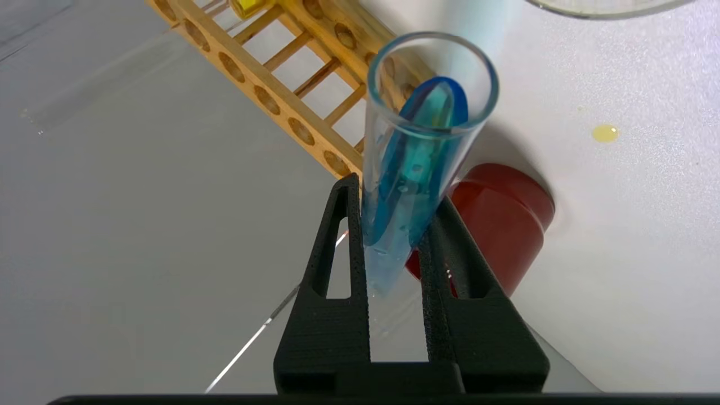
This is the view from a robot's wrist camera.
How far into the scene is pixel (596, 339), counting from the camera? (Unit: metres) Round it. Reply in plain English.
From the viewpoint of this photo, pixel (596, 339) is 0.36 metres away.

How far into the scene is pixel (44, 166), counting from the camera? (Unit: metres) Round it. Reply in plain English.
From the viewpoint of this photo, pixel (44, 166) is 0.37 metres away.

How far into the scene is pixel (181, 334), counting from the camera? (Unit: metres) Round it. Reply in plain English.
From the viewpoint of this photo, pixel (181, 334) is 0.37 metres away.

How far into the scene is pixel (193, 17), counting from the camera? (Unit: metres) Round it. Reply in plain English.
From the viewpoint of this photo, pixel (193, 17) is 0.21 metres away.

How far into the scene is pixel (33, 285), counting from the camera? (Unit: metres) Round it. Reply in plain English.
From the viewpoint of this photo, pixel (33, 285) is 0.35 metres away.

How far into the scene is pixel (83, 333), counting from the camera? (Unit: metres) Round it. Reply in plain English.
From the viewpoint of this photo, pixel (83, 333) is 0.35 metres away.

